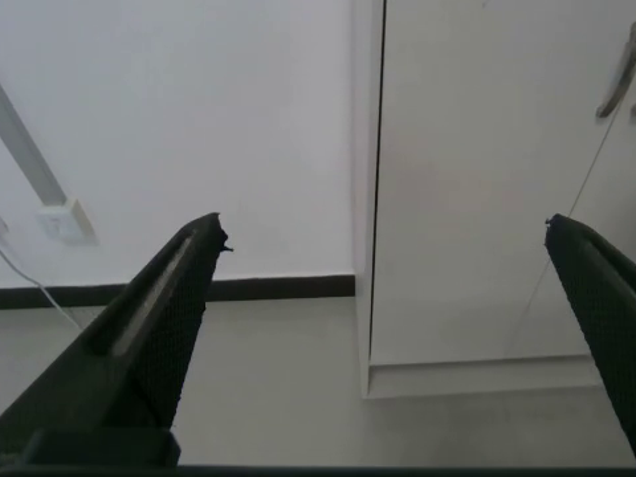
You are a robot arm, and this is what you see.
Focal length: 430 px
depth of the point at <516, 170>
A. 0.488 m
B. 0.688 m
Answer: A
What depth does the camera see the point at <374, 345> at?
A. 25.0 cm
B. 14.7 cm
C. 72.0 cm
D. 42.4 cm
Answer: C
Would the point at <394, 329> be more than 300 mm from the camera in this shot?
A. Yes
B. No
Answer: A
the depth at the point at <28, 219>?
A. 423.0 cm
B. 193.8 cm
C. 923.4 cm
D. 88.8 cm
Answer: D
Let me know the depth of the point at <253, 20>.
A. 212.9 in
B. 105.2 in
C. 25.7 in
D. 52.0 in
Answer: C
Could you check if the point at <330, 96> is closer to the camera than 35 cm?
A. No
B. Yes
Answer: A
